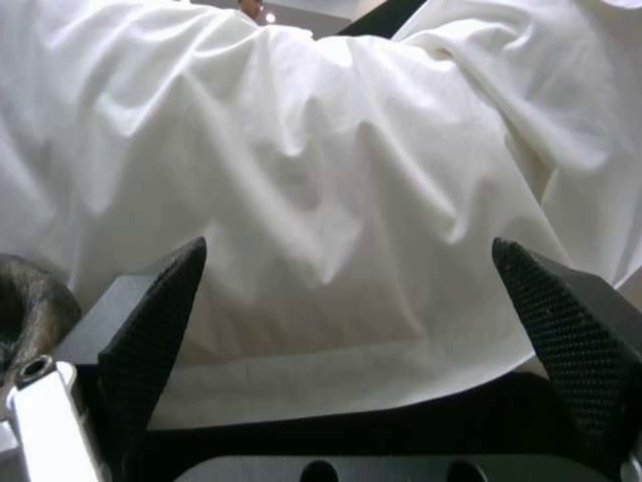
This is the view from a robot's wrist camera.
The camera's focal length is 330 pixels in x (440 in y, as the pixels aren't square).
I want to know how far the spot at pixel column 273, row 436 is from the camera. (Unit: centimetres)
26.1 centimetres.
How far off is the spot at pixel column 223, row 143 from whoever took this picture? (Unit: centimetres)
22.8 centimetres.
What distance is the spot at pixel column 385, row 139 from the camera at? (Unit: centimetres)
23.8 centimetres.
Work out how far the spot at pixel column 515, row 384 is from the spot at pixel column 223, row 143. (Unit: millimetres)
307 millimetres.
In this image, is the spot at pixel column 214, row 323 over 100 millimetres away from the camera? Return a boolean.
True
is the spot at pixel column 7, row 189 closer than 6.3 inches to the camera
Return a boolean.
False
